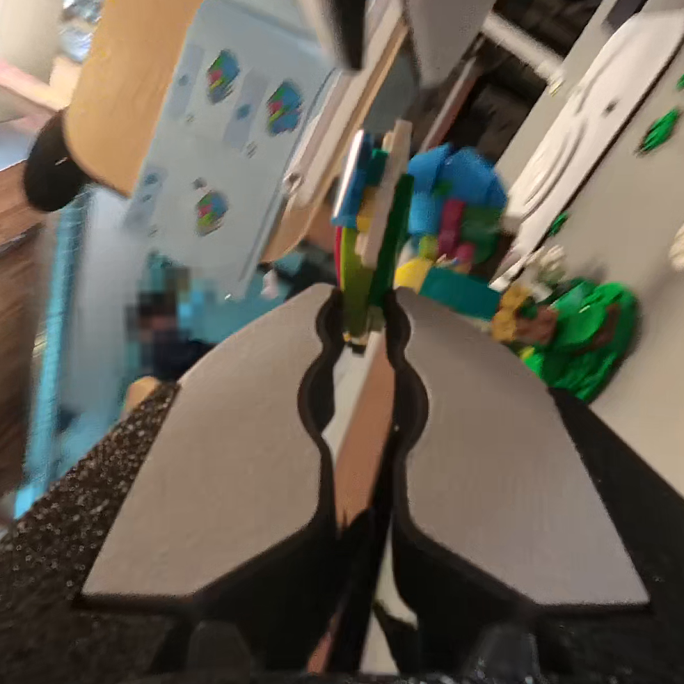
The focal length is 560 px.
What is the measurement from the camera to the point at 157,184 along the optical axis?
0.449 m

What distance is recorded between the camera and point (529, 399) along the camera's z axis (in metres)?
0.092

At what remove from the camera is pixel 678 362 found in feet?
0.571

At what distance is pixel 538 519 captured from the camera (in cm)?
7.2

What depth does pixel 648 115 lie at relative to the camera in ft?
0.973

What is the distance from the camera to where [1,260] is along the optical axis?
15.890 feet

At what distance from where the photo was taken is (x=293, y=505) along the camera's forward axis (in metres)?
0.074

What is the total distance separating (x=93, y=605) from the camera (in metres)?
0.064
